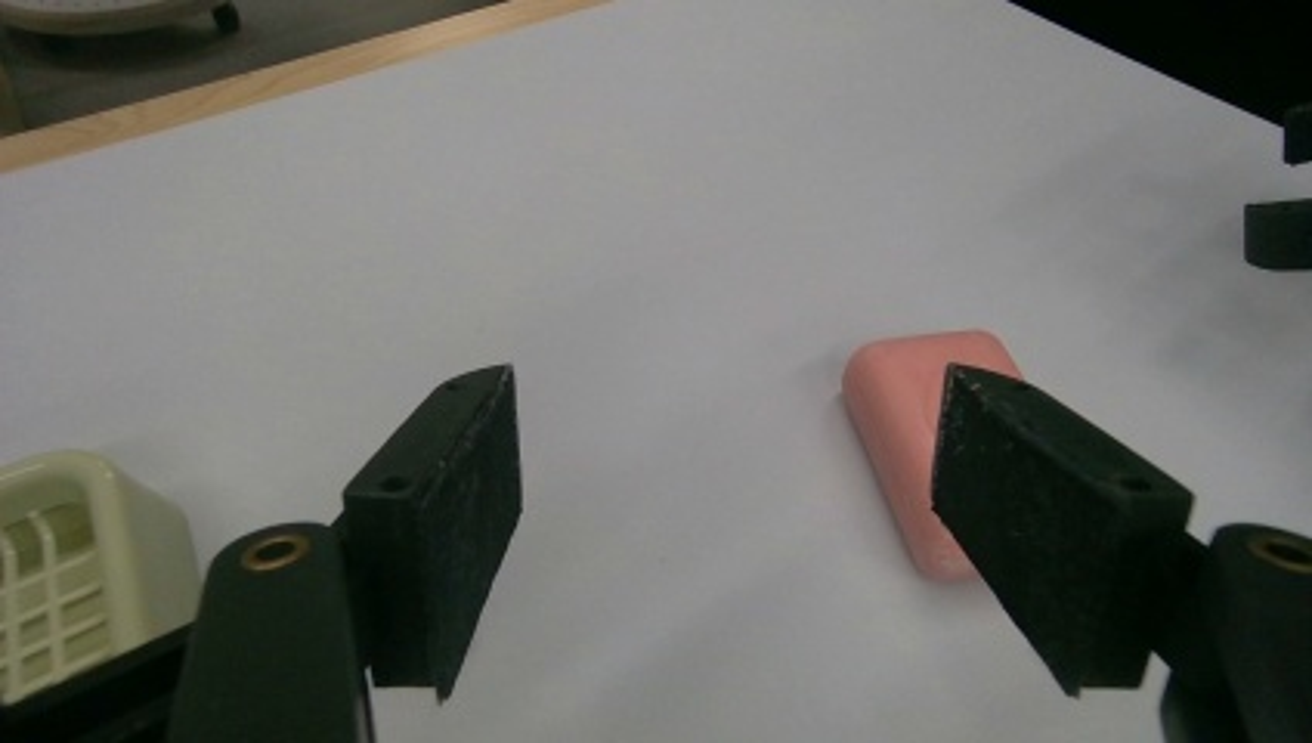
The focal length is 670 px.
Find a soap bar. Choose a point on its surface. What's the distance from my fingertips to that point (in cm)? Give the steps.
Where the fingertips would meet: at (713, 416), depth ~ 11.4 cm
Soap bar: at (911, 425), depth ~ 20.2 cm
Forward = object depth - fingertip depth = 20.2 - 11.4 = 8.8 cm
Right of the fingertips ~ 6.7 cm
Down from the fingertips ~ 0.9 cm
Distance = sqrt(forward**2 + right**2 + down**2) = sqrt(8.8**2 + 6.7**2 + 0.9**2) = 11.1 cm
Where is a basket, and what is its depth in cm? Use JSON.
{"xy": [60, 558], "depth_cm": 17.8}
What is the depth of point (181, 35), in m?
1.486
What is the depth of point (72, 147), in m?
0.323
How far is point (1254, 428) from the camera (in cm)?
23.9
